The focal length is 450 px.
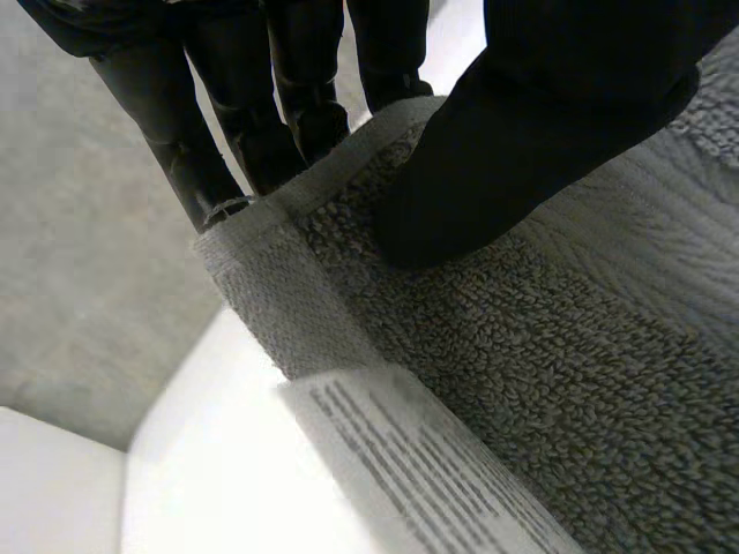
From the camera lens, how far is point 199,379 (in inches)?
20.46

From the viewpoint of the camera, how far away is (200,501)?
0.372 meters

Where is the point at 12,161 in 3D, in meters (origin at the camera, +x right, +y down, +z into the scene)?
(-0.382, -0.128, 0.479)

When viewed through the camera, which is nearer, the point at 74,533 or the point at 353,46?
the point at 74,533

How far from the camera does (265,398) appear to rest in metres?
0.399

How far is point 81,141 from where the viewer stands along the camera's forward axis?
0.502m

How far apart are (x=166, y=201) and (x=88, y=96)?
13.6cm

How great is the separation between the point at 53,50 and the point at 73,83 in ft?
0.114

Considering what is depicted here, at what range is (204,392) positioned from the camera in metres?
0.488

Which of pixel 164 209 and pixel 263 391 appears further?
pixel 164 209

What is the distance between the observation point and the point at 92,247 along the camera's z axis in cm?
52.7

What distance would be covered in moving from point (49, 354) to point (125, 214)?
0.188 meters

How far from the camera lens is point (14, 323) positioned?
50.8 cm

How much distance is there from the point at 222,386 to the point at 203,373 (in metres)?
0.068

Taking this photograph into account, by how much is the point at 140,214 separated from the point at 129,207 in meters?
0.013

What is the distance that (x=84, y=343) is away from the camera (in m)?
0.543

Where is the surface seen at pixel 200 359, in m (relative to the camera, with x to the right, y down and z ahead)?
(-0.208, 0.096, 0.553)

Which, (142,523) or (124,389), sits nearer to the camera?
(142,523)

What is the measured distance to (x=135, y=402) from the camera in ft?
1.898

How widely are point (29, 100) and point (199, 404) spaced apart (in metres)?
0.369

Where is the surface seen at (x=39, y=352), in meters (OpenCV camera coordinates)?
(-0.386, 0.084, 0.524)
